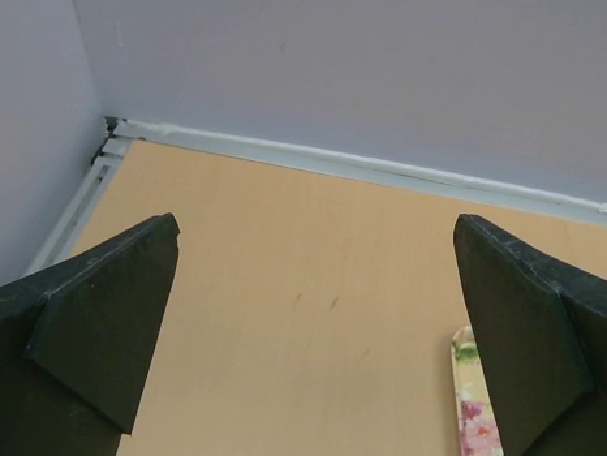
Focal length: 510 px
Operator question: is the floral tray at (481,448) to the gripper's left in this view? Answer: nope
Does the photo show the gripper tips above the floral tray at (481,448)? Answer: yep
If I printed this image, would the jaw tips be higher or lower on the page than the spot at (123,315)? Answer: higher
